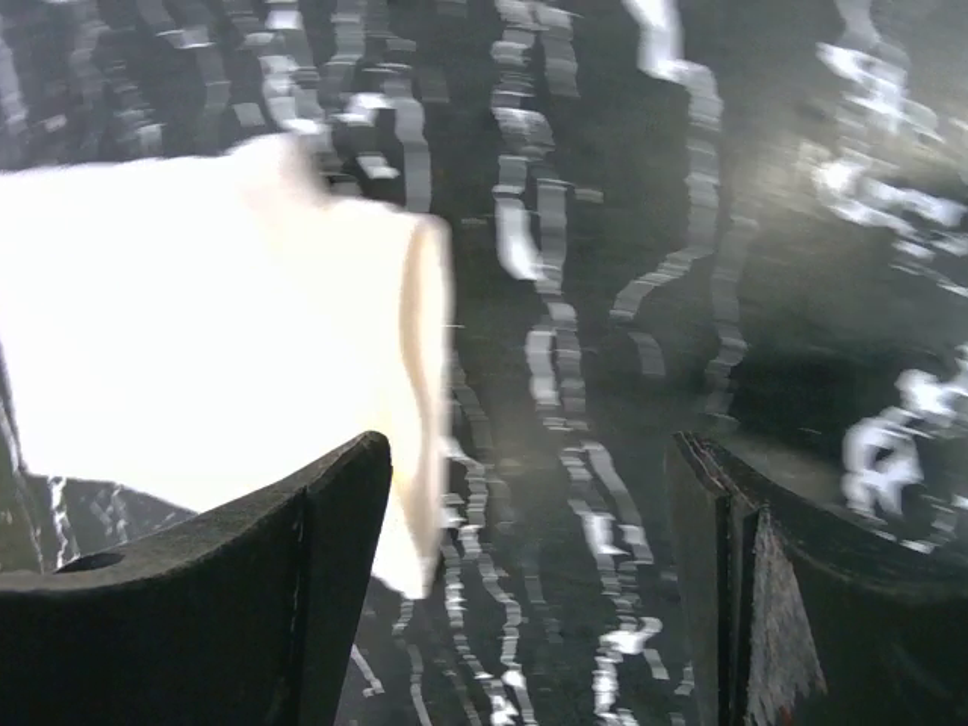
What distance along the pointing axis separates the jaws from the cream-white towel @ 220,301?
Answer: Approx. 127 mm.
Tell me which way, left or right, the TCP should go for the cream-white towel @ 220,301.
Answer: Looks like left.
